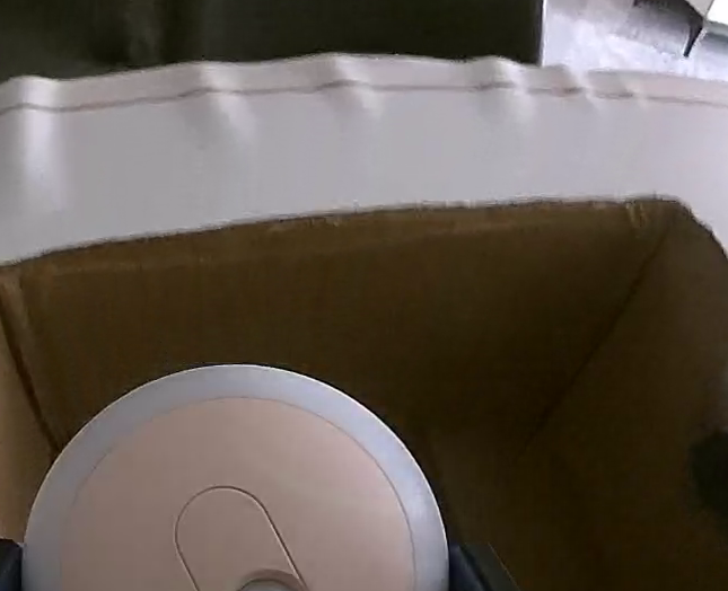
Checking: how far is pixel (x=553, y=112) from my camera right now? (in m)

0.518 m from the camera.

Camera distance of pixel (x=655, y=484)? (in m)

Approximately 0.257 m.

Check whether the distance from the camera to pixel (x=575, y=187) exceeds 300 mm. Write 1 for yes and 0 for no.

1

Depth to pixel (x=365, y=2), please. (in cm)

Estimated at 63.9 cm.

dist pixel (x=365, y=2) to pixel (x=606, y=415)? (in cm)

49.7 cm

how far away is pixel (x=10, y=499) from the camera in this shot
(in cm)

14.9 cm, roughly.

